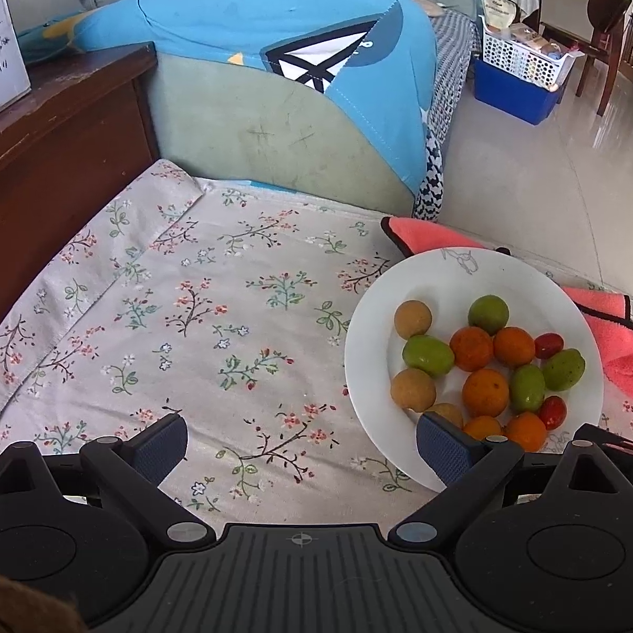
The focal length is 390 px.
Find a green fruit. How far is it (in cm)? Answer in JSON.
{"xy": [423, 353], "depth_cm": 25.2}
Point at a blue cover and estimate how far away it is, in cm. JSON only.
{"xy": [280, 26], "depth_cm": 27.9}
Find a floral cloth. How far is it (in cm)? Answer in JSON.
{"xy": [201, 300], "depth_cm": 32.4}
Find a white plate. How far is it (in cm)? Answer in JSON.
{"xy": [453, 277], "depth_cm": 30.4}
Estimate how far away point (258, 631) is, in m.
0.040
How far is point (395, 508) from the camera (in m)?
0.217
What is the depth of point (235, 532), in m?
0.060
